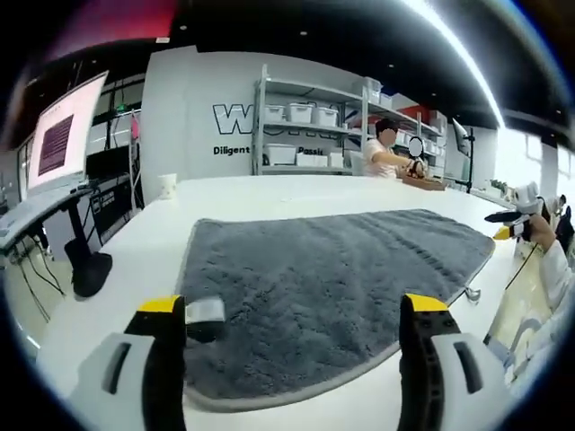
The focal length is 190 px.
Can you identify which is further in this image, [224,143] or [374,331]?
[224,143]

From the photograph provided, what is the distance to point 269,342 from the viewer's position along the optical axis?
135mm

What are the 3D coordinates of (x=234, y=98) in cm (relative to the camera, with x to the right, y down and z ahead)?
(-84.4, -171.6, 231.3)

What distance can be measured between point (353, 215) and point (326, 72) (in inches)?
130.71

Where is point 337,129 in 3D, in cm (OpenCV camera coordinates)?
(62.1, -115.6, 233.3)

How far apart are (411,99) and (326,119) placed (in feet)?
10.791

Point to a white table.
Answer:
(117, 269)

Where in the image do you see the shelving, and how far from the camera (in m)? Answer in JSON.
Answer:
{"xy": [314, 112], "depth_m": 2.274}

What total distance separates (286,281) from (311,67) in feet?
11.311

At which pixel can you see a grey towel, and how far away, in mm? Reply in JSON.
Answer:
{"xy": [332, 287], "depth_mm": 210}

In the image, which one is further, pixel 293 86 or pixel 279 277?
pixel 293 86

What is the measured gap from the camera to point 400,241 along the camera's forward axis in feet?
1.066

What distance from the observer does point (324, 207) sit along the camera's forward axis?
1.752ft

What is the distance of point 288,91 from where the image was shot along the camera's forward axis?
2312 millimetres

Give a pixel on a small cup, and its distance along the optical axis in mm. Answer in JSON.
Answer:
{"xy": [167, 186], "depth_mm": 559}

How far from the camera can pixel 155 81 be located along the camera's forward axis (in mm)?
1639

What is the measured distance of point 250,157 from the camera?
2.694m

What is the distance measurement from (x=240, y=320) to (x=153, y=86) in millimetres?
3085

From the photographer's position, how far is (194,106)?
210.9 centimetres

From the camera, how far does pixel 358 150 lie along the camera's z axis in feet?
10.502

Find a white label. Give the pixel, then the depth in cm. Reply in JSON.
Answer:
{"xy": [205, 312], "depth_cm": 14.3}
